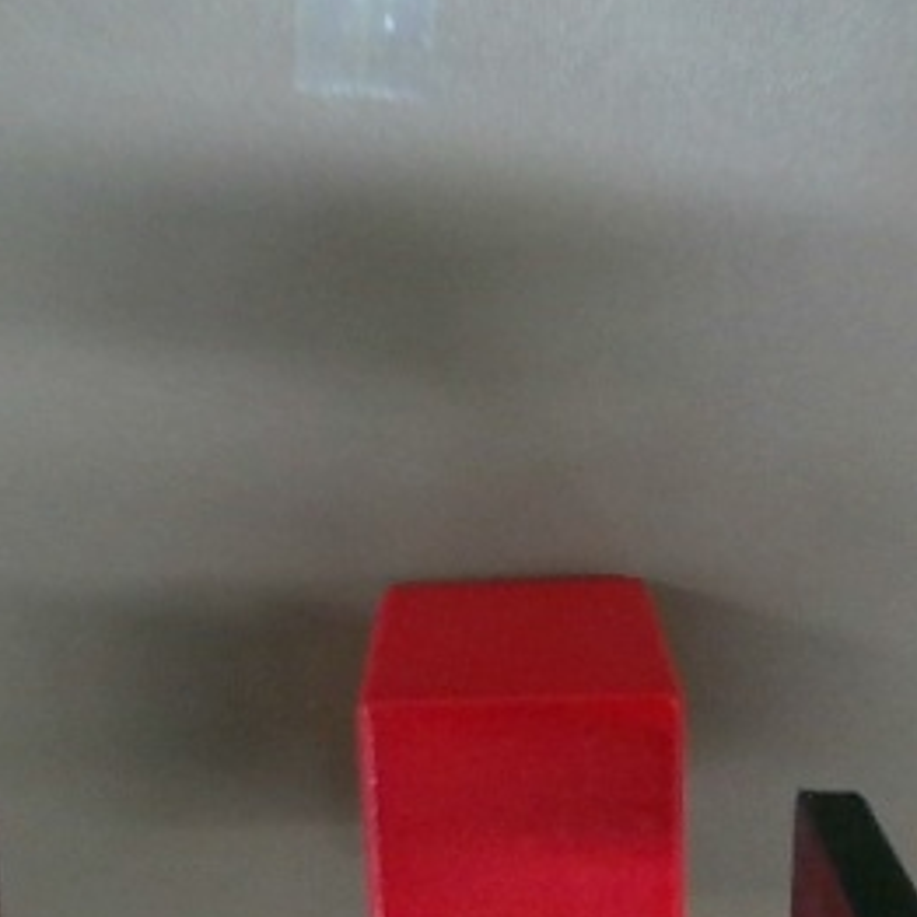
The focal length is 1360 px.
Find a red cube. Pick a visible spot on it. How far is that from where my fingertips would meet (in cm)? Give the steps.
Where the fingertips would meet: pixel (398, 822), depth ≈ 16.4 cm
Red cube: pixel (523, 778), depth ≈ 20.1 cm
Ahead = object depth - fingertip depth = 20.1 - 16.4 = 3.7 cm
Right of the fingertips ≈ 1.6 cm
Down from the fingertips ≈ 0.7 cm
Total distance = √(ahead² + right² + down²) = √(3.7² + 1.6² + 0.7²) = 4.1 cm
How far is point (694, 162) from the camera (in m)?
0.229
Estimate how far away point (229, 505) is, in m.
0.238
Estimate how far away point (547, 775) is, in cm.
20.1
